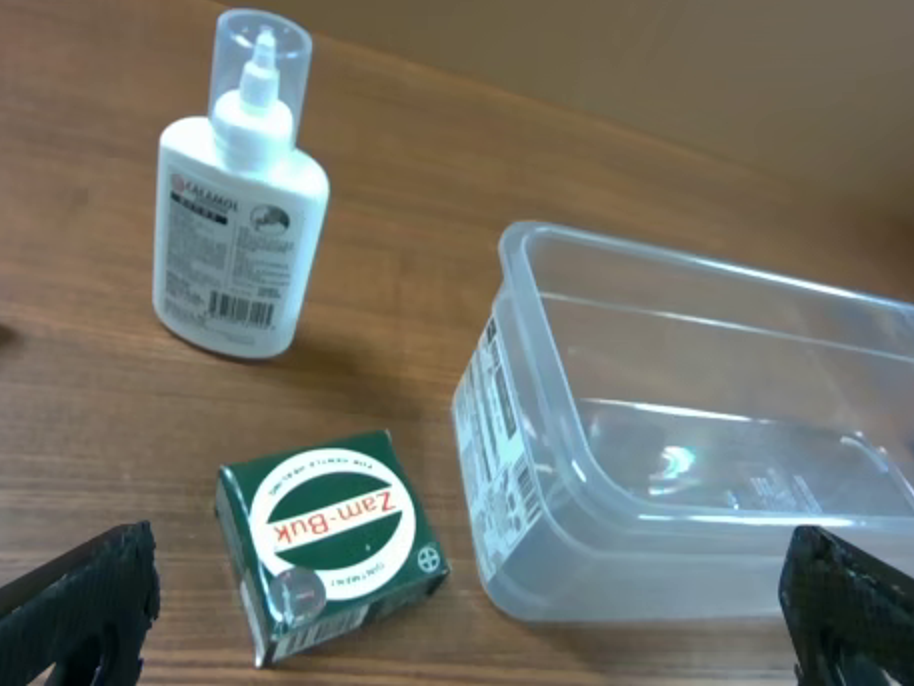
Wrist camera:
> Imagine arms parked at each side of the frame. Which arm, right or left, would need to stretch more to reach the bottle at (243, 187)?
right
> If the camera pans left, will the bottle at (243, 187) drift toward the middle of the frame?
yes
